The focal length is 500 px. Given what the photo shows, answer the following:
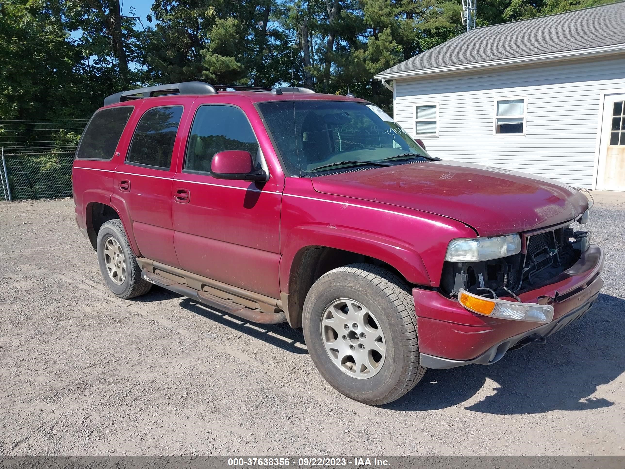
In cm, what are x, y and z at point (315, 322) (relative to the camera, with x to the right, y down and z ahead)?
(2, 61, 346)

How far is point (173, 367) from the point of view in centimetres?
393

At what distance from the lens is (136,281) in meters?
5.28

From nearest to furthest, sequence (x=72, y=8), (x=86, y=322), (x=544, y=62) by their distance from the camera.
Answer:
1. (x=86, y=322)
2. (x=544, y=62)
3. (x=72, y=8)

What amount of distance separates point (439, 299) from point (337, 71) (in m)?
25.7

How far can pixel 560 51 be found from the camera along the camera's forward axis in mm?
12906

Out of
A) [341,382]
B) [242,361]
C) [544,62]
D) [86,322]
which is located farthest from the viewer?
[544,62]

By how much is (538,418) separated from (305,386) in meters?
1.54

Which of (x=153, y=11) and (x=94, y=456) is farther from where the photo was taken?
(x=153, y=11)

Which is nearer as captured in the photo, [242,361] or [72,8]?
[242,361]

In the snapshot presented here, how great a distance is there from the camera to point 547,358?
3.93 m

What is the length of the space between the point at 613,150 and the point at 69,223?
13.1m

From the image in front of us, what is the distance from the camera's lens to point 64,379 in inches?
150

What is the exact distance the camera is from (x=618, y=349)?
4027 millimetres

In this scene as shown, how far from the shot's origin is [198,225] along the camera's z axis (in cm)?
422

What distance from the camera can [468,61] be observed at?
14844 mm

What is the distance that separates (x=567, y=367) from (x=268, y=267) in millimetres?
2370

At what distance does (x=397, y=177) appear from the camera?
3547mm

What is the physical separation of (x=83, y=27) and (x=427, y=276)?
2496 cm

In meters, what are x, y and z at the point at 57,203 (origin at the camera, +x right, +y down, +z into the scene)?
(-7.10, -0.87, 13.91)

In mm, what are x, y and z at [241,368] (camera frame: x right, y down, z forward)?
(-555, 1048, 3902)

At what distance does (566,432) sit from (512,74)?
525 inches

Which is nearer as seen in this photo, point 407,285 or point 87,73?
point 407,285
